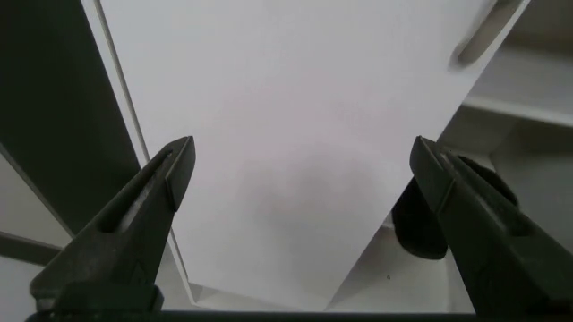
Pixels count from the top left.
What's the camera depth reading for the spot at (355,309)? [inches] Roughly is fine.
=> Looks like 19 inches.
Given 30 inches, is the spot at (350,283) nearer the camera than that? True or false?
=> True
